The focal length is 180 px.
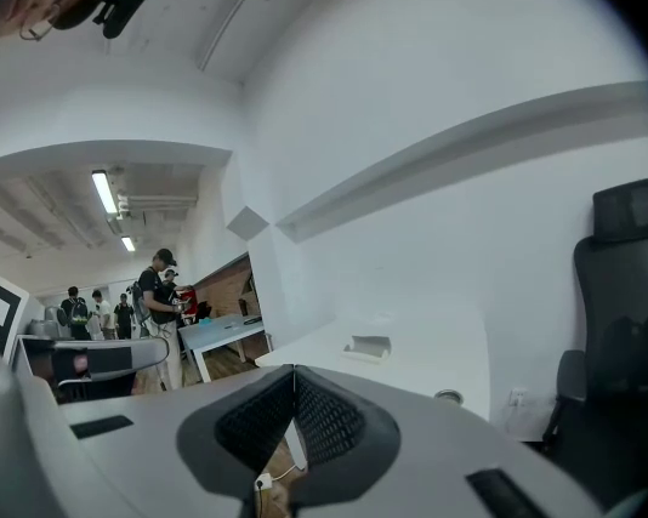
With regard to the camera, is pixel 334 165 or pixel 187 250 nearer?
pixel 334 165

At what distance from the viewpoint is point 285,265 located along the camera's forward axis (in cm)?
122.5

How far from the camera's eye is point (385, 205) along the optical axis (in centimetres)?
88.9

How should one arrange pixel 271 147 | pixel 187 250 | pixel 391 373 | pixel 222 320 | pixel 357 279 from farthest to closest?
pixel 187 250, pixel 222 320, pixel 271 147, pixel 357 279, pixel 391 373

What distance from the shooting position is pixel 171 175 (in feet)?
7.457

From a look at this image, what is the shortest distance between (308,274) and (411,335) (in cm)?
78.5

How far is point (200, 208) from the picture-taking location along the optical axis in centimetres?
257.8

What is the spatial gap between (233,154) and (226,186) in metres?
0.258

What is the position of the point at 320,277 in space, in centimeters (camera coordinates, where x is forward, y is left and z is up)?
(120.5, 1.9, -12.0)

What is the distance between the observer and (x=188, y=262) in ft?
11.757

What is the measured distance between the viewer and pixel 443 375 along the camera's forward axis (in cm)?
39.3

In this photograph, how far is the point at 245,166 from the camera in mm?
1169

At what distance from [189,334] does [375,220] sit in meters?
1.902

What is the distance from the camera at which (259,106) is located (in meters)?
1.233

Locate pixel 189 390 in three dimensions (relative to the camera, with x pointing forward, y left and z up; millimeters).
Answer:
(61, 63, -63)

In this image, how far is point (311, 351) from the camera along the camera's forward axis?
2.433ft

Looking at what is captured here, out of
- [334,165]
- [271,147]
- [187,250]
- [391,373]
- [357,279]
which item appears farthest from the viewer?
[187,250]

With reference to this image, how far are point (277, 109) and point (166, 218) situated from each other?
4.043 m

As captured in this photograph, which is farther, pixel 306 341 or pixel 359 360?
pixel 306 341

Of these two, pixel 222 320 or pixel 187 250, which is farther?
pixel 187 250

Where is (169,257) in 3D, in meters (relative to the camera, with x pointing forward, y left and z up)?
(1.640, 1.728, 0.044)

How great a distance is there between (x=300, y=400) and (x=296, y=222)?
4.204 feet

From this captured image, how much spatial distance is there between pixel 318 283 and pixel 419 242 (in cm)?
67.6
